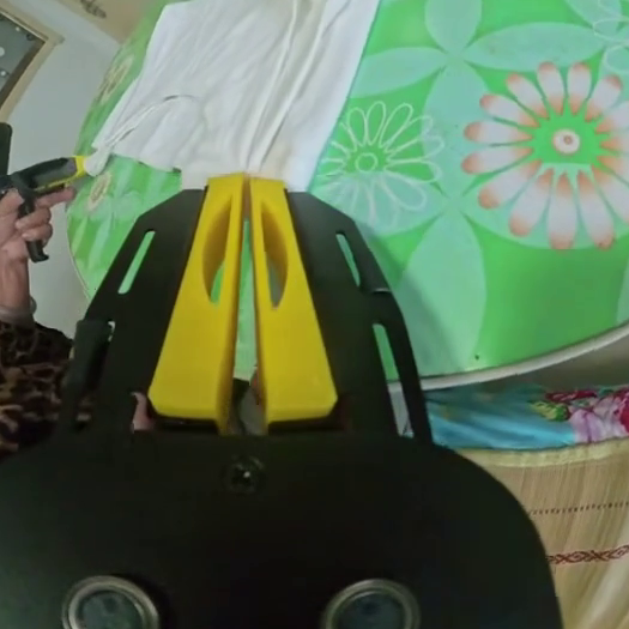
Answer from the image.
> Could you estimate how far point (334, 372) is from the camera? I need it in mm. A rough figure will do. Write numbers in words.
Seventy-four millimetres
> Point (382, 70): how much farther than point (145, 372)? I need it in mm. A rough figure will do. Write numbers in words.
Seventy-eight millimetres
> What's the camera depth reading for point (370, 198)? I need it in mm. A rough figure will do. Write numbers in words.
One hundred thirty-nine millimetres
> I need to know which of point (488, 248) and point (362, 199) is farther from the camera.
Point (362, 199)
